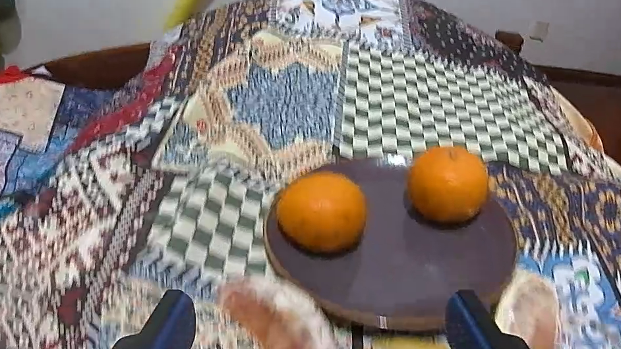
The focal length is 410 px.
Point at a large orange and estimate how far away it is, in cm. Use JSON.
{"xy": [447, 183], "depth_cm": 29.5}
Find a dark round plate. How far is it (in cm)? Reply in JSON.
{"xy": [395, 281], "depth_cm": 27.3}
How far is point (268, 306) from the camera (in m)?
0.233
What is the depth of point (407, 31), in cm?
53.4
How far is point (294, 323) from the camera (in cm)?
22.5
